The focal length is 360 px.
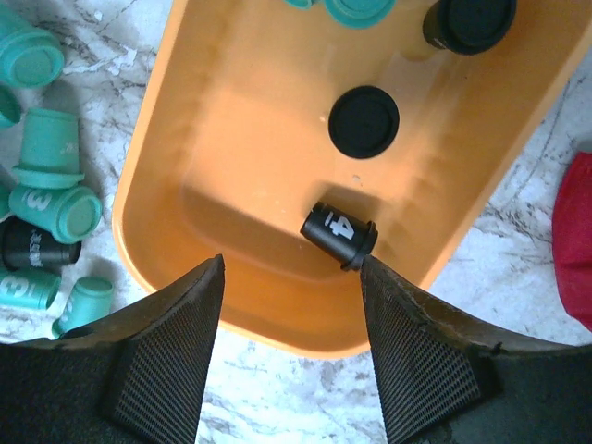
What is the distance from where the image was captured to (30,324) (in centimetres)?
27.8

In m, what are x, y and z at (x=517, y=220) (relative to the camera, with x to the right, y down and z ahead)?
(0.152, -0.002, 0.249)

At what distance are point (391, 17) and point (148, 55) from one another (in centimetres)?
14.2

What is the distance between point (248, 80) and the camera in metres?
0.21

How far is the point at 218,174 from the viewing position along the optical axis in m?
0.23

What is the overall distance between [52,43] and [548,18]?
250 millimetres

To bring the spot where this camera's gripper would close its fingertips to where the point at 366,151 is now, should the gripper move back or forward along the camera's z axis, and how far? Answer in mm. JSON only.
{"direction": "forward", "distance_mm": 39}

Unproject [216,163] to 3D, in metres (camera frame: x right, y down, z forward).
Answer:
(-0.052, -0.039, 0.231)

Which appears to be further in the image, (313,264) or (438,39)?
(313,264)

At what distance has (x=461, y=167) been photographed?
0.642ft

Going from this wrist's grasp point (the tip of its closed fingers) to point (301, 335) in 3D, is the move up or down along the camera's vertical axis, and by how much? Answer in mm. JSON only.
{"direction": "down", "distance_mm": 47}

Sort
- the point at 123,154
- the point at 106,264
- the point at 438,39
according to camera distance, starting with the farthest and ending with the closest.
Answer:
the point at 106,264
the point at 123,154
the point at 438,39

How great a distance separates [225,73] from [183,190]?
77mm

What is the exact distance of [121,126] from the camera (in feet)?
0.74

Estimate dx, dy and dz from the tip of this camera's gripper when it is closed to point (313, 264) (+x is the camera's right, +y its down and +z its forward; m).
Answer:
(0.016, 0.010, 0.107)

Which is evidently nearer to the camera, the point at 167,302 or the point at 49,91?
the point at 167,302

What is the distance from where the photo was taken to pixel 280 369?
29.3cm

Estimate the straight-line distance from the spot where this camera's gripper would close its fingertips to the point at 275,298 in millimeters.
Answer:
88

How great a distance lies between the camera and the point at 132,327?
0.254ft

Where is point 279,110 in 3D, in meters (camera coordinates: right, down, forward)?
(-0.011, -0.069, 0.220)

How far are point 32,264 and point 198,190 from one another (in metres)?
0.12

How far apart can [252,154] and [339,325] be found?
4.69 inches

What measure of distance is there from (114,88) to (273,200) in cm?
11.8

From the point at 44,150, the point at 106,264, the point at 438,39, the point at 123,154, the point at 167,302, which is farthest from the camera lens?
the point at 106,264

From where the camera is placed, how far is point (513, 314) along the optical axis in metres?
0.28

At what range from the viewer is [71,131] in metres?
0.21
